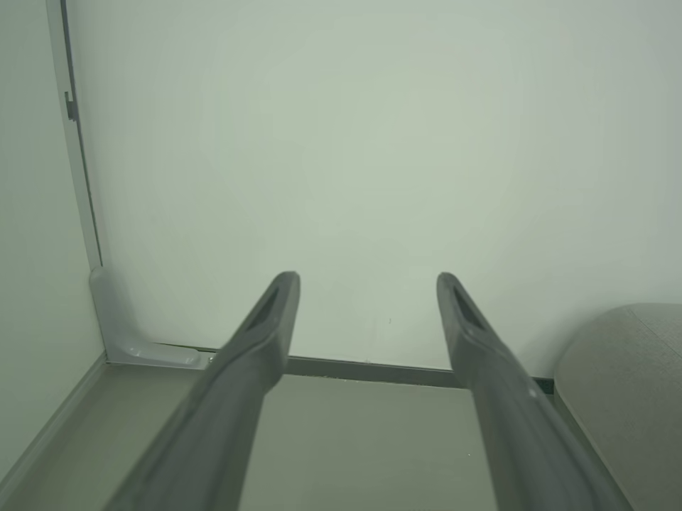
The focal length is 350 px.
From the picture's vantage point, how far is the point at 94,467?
1.751ft

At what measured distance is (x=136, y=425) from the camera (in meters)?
0.607

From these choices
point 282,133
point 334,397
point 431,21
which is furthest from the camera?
point 334,397

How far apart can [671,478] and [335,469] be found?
20.12 inches

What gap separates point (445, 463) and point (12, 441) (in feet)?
2.258

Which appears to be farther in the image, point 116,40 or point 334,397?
point 334,397

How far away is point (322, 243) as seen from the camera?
0.629 metres

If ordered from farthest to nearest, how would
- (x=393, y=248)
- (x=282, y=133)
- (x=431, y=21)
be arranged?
1. (x=393, y=248)
2. (x=282, y=133)
3. (x=431, y=21)

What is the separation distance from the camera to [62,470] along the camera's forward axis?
0.521 meters

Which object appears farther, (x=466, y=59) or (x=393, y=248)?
(x=393, y=248)

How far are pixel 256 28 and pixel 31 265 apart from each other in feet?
1.451

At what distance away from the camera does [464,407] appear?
0.748m

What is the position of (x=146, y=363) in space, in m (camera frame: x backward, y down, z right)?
(-0.714, 0.220, -0.396)

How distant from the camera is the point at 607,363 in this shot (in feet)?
1.869

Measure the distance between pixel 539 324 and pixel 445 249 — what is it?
0.977 ft

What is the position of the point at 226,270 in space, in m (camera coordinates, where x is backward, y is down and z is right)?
(-0.660, 0.029, -0.211)

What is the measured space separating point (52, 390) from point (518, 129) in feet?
2.741

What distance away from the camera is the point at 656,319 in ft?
1.798

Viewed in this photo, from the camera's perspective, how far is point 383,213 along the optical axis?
0.600 metres

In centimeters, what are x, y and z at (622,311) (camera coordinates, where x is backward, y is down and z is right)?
(-60.1, 10.6, 53.2)

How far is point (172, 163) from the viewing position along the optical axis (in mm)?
568

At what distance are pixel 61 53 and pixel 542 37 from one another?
659 millimetres

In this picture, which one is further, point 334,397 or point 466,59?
point 334,397
